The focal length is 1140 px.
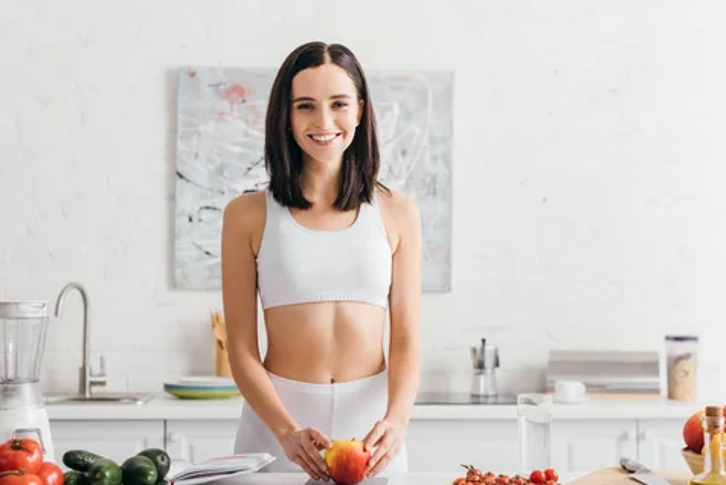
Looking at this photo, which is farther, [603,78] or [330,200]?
[603,78]

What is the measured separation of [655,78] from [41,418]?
9.73 feet

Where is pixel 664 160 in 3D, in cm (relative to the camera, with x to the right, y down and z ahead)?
(115, -31, 438)

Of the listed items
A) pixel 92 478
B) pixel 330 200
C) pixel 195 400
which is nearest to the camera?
pixel 92 478

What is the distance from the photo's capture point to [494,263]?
433 cm

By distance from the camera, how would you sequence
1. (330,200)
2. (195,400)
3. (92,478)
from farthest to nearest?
(195,400)
(330,200)
(92,478)

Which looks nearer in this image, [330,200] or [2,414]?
[2,414]

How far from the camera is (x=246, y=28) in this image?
4.25m

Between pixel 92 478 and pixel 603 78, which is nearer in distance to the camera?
pixel 92 478

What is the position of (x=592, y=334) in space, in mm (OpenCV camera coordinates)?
(869, 349, 4339)

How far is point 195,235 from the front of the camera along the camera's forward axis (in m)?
4.21

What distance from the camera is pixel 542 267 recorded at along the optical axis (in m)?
4.34

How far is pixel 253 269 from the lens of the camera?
2.75 metres

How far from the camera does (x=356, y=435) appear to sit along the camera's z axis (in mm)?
2725

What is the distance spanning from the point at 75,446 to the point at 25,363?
1372 millimetres

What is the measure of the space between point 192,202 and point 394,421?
1923 millimetres

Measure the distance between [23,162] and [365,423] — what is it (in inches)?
81.1

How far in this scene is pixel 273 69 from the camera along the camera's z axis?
424cm

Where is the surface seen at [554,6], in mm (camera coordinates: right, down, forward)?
(729, -898, 4347)

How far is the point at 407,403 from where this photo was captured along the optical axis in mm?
2605

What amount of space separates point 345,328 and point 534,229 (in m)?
1.76

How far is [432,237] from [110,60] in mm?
1365

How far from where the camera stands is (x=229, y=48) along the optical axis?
4.24 metres
